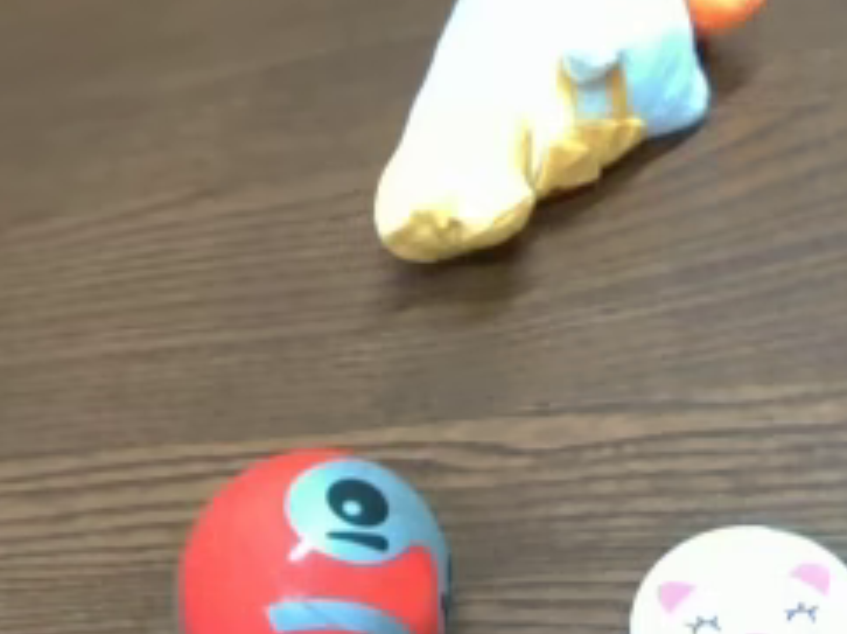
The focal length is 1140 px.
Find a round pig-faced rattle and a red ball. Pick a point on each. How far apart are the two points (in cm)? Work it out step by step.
Round pig-faced rattle: pixel (754, 611), depth ≈ 24.0 cm
Red ball: pixel (316, 565), depth ≈ 22.1 cm
Offset in the image plane ≈ 9.2 cm
Depth offset = 24.0 - 22.1 = 1.9 cm
Total distance = √(offset in the image plane² + depth offset²) = √(9.2² + 1.9²) = 9.4 cm
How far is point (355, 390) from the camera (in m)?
0.330
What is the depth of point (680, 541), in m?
0.268
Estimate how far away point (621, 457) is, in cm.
29.1
